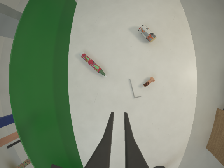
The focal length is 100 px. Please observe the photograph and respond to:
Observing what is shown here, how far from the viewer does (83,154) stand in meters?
0.377

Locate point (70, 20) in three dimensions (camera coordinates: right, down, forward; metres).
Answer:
(-0.343, -0.519, 0.636)

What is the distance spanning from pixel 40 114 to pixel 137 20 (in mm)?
624

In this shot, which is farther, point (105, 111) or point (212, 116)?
point (212, 116)

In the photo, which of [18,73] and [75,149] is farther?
[75,149]

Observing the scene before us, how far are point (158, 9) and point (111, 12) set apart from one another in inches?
7.92

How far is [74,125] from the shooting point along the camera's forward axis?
14.82 inches

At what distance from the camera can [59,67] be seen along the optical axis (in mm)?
576

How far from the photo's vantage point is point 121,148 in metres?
0.339

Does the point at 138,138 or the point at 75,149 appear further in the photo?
the point at 75,149

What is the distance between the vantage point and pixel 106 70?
34.2 cm

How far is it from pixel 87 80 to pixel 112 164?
0.401 metres

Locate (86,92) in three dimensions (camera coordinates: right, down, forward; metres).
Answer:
(-0.097, 0.032, 0.359)

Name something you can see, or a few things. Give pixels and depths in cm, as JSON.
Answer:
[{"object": "bolt", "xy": [149, 81], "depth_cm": 30.0}, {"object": "hex key", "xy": [132, 90], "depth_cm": 32.2}, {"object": "battery", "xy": [147, 33], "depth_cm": 28.1}, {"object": "marker", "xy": [92, 63], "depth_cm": 33.3}]

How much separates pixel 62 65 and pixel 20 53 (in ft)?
1.082

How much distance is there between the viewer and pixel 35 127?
0.346 meters

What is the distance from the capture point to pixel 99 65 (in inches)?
13.65

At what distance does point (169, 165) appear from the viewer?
29.4cm
